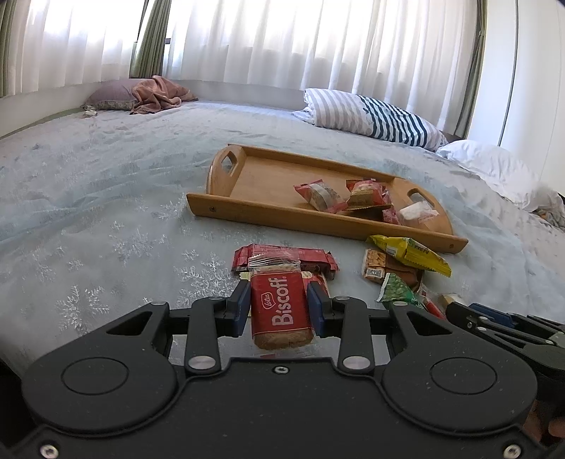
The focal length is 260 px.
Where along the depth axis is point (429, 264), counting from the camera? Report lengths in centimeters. 23.5 centimeters
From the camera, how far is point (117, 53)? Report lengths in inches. 39.8 inches
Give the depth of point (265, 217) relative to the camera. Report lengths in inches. 11.5 inches
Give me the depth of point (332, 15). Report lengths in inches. 51.6 inches
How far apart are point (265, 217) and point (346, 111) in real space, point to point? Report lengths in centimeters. 114.1 centimeters
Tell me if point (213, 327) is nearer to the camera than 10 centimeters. yes
